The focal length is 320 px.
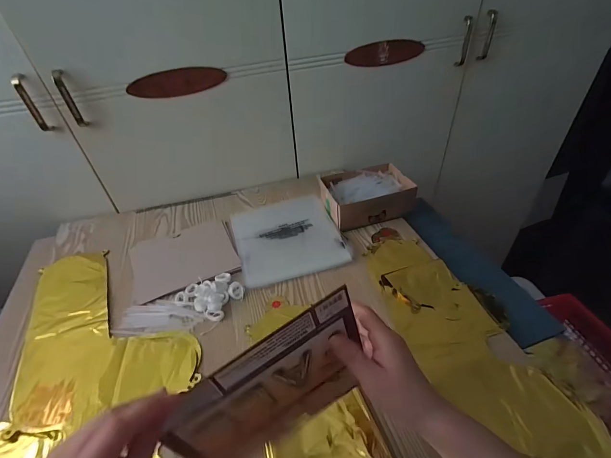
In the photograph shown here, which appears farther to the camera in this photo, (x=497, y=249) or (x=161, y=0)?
(x=497, y=249)

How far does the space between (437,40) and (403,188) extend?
40.1 centimetres

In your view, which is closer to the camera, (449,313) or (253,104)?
(449,313)

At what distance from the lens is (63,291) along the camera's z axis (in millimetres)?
606

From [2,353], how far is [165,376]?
0.292 metres

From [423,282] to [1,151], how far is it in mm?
1168

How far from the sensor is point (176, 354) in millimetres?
490

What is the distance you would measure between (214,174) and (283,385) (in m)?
0.608

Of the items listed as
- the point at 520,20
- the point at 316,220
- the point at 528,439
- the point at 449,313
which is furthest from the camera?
the point at 520,20

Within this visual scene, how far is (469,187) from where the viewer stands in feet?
4.758

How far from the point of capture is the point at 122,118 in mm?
684

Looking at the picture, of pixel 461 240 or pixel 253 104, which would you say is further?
pixel 461 240

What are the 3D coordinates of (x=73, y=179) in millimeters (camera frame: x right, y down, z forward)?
(-777, -165, 1073)

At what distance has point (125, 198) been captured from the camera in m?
0.782

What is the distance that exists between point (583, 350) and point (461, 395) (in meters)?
0.663

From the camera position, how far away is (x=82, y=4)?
30.80 inches

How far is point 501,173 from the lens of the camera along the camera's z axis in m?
1.337

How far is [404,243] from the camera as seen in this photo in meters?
0.637

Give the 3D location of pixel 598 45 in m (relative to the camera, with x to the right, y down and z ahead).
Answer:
(0.869, -0.543, 0.950)

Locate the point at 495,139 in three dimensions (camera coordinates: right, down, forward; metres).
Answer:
(0.789, -0.369, 1.318)

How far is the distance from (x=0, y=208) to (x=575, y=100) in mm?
1825

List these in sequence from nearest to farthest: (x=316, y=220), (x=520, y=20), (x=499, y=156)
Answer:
1. (x=316, y=220)
2. (x=520, y=20)
3. (x=499, y=156)

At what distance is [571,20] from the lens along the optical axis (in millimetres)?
987
